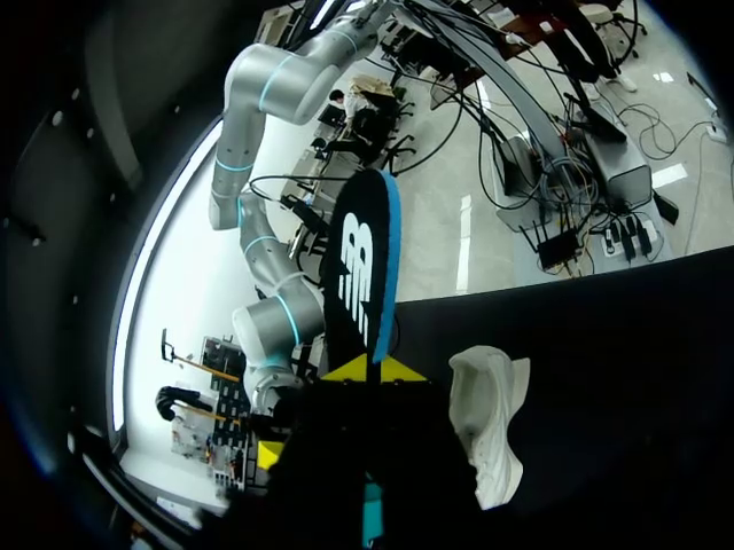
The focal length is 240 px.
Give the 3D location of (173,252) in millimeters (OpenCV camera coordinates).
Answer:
(-2653, -232, 2432)

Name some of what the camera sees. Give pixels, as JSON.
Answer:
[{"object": "insole", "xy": [361, 269]}]

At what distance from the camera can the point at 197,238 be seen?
2.651m

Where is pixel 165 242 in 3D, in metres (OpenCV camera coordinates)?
(-2.793, -0.374, 2.376)

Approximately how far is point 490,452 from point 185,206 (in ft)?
12.554

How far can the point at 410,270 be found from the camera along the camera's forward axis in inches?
77.22

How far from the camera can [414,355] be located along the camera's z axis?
1.604 feet

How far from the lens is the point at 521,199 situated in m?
0.829

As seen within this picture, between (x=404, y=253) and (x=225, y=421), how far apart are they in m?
2.820

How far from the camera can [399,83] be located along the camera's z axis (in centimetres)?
434.4

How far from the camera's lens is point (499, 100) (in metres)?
1.661

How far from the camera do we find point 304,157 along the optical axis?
355.9cm

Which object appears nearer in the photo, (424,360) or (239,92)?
(239,92)

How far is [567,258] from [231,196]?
1.194m

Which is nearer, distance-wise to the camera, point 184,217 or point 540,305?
point 540,305

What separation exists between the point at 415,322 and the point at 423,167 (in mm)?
2286

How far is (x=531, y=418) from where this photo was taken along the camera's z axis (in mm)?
231

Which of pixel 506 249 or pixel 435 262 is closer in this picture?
pixel 506 249
